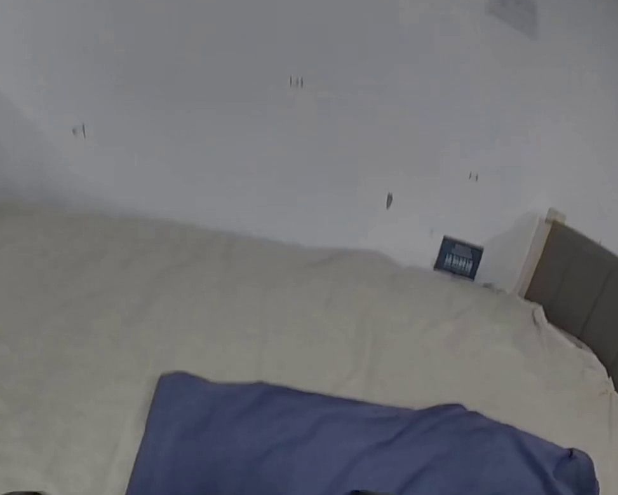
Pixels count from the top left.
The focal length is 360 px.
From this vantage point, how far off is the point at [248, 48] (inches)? Looks like 37.4in.
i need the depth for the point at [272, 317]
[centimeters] Roughly 61.0cm from the viewpoint.
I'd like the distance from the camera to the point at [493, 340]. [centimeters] Approximately 76.0cm.
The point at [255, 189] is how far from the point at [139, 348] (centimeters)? ~72.3cm
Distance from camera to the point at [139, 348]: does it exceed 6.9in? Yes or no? Yes
